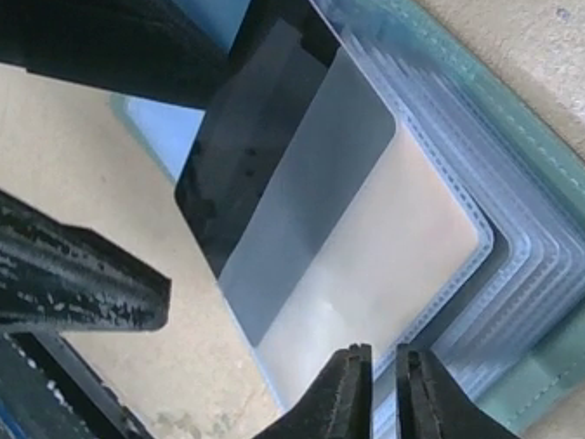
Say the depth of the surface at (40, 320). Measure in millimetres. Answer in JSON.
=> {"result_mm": 159}
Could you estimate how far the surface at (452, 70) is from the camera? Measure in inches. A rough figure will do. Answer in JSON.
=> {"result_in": 6}
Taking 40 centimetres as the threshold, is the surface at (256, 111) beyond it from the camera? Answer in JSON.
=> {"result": false}
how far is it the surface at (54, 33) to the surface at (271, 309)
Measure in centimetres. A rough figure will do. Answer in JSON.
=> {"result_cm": 9}
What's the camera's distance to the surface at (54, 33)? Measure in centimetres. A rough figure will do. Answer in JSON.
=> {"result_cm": 19}
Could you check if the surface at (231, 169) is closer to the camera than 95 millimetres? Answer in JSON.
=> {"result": false}
